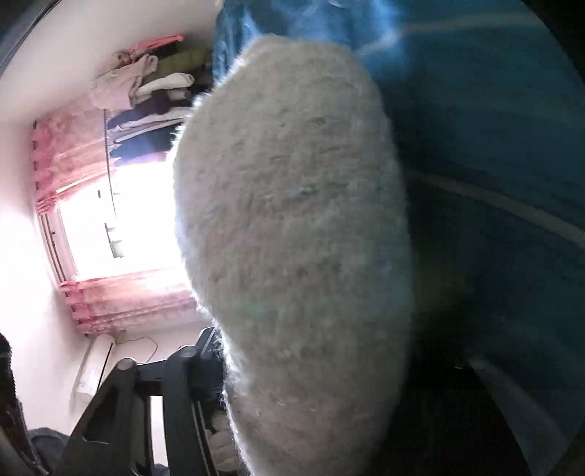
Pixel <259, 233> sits 5.1 centimetres from the camera.
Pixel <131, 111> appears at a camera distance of 100.6 centimetres.
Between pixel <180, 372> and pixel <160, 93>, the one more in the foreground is pixel <180, 372>.
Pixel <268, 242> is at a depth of 5.0 centimetres.
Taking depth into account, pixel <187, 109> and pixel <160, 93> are 25.2 centimetres apart.
